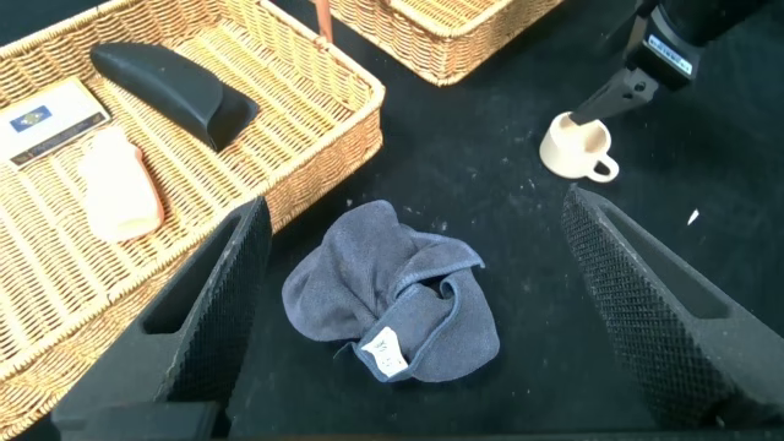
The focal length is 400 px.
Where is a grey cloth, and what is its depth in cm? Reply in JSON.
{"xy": [385, 277], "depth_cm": 27.6}
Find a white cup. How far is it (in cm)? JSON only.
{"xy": [576, 145], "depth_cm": 36.7}
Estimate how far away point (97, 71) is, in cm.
43.6
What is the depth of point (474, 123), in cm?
42.3
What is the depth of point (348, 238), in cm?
28.5
